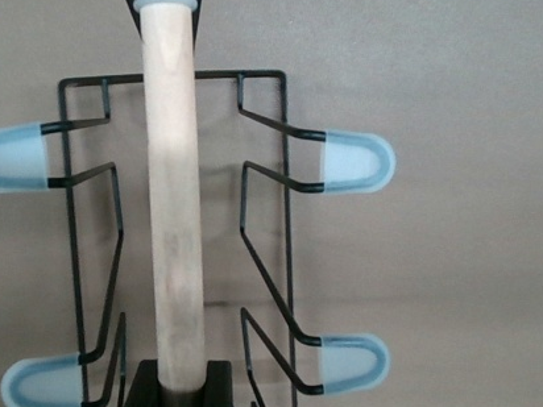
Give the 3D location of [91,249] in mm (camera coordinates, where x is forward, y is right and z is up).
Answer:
(312, -113, -29)

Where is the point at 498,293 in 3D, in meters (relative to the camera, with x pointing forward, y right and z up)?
(0.352, 0.148, -0.059)

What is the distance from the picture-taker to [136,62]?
0.294 meters

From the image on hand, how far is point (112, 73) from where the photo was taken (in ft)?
0.962

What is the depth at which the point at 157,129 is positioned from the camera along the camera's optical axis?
12.5cm

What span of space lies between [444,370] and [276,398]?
0.378ft

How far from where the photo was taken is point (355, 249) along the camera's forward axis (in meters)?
0.334

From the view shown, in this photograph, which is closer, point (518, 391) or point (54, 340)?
point (54, 340)

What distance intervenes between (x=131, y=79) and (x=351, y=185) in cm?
18.2

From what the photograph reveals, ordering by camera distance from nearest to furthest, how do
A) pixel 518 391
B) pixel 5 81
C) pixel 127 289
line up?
pixel 5 81 → pixel 127 289 → pixel 518 391

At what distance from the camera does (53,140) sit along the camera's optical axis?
0.295 meters

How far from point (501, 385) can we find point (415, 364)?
0.063m

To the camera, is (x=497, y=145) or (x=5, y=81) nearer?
(x=5, y=81)

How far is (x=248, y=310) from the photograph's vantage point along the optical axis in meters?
0.333

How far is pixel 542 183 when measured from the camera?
340 mm

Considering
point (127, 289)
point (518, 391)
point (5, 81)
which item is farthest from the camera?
point (518, 391)

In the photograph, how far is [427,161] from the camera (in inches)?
12.91

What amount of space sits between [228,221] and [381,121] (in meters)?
0.112

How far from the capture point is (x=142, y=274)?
319mm

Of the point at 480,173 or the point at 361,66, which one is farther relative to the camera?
the point at 480,173

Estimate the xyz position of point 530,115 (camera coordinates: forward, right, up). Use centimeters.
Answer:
(33.0, 15.8, 5.4)

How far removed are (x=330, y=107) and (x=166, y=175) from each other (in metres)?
0.204

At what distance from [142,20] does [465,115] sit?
254 mm
